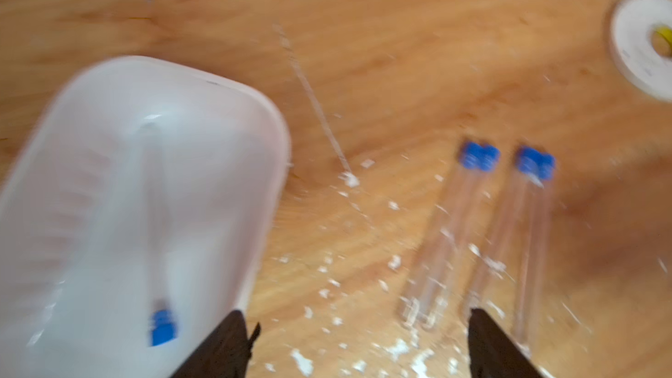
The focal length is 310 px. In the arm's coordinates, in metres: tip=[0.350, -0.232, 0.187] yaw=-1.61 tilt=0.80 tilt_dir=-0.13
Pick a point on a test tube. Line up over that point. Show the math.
Test tube: pixel (540, 221)
Where the gripper would land: (338, 284)
Offset right in the picture ≈ 0.186 m
Offset up in the picture ≈ 0.048 m
Picture right, in the arm's axes = (cos(yaw), sin(yaw)) = (cos(-1.61), sin(-1.61)) = (-0.039, -0.999)
Picture up, in the arm's axes = (-sin(yaw), cos(yaw)) = (0.999, -0.039)
Move = offset right × picture right + offset up × picture up = 0.186 × (-0.039, -0.999) + 0.048 × (0.999, -0.039) = (0.041, -0.188) m
New position = tip + move = (0.350, -0.232) + (0.041, -0.188) = (0.391, -0.420) m
Distance to move = √(0.041² + (-0.188)²) = 0.192 m
Lined up already (within 0.02 m)? 0.192 ≥ 0.02, so no
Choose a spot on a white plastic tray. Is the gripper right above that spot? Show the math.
White plastic tray: pixel (33, 356)
Where the gripper would land: (338, 284)
Offset right in the picture ≈ -0.207 m
Offset up in the picture ≈ -0.040 m
Picture right, in the arm's axes = (cos(yaw), sin(yaw)) = (cos(-1.61), sin(-1.61)) = (-0.039, -0.999)
Picture up, in the arm's axes = (-sin(yaw), cos(yaw)) = (0.999, -0.039)
Move = offset right × picture right + offset up × picture up = -0.207 × (-0.039, -0.999) + (-0.040) × (0.999, -0.039) = (-0.032, 0.208) m
New position = tip + move = (0.350, -0.232) + (-0.032, 0.208) = (0.318, -0.024) m
Distance to move = √((-0.032)² + 0.208²) = 0.210 m
Lined up (within 0.02 m)? 0.210 ≥ 0.02, so no
